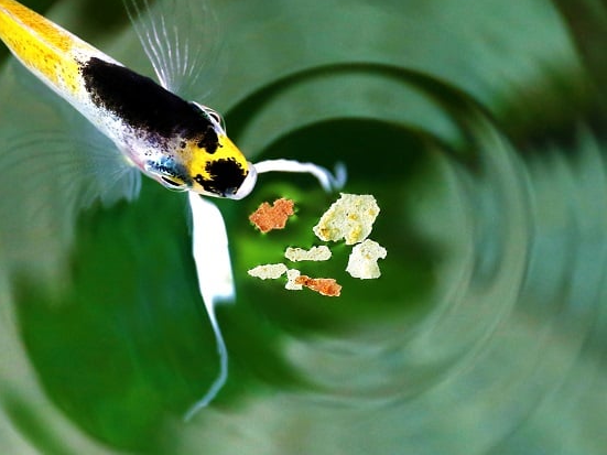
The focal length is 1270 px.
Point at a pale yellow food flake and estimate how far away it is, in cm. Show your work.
Location: (348, 218)
Edges: (317, 236), (377, 203)
Apparent size = sqrt((377 - 317)^2 + (236 - 203)^2) = 68 px
Actual size ≈ 1.1 cm
Distance = focal length * actual size / apparent size = 1270 * 1.1 / 68 = 20.5 cm
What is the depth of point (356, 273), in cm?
20.5
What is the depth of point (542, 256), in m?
0.20
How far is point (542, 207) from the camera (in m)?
0.21
